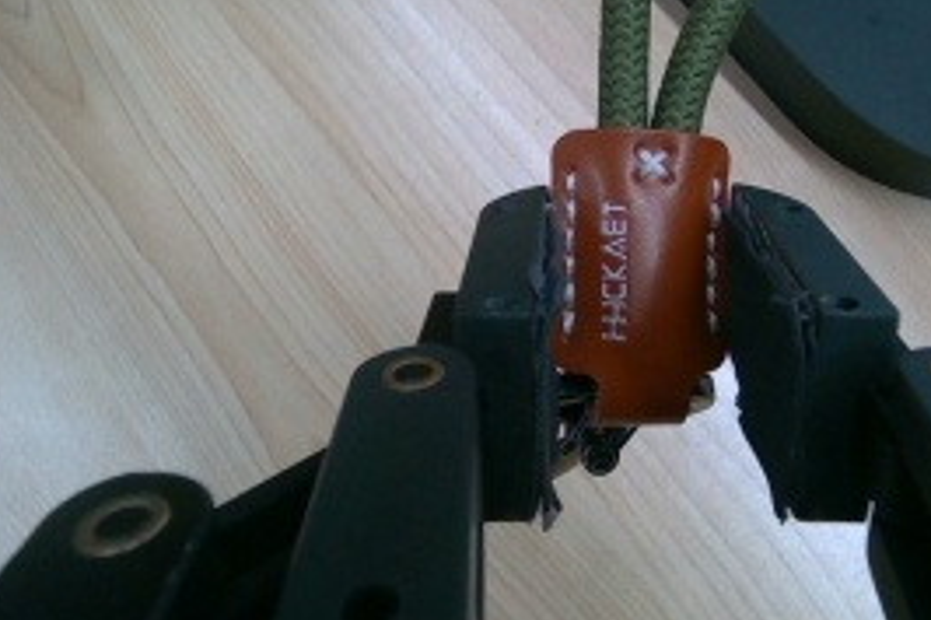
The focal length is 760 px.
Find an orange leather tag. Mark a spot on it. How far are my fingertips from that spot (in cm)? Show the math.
Where the fingertips would meet: at (636, 250), depth ≈ 11.2 cm
Orange leather tag: at (635, 180), depth ≈ 9.7 cm
Ahead = object depth - fingertip depth = 9.7 - 11.2 = -1.5 cm
Right of the fingertips ≈ -0.1 cm
Down from the fingertips ≈ -1.0 cm
Straight-line distance = sqrt(ahead^2 + right^2 + down^2) = sqrt((-1.5)^2 + (-0.1)^2 + (-1.0)^2) = 1.8 cm
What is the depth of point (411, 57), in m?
0.261
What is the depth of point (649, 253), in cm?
9.7
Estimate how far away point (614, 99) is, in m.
0.107
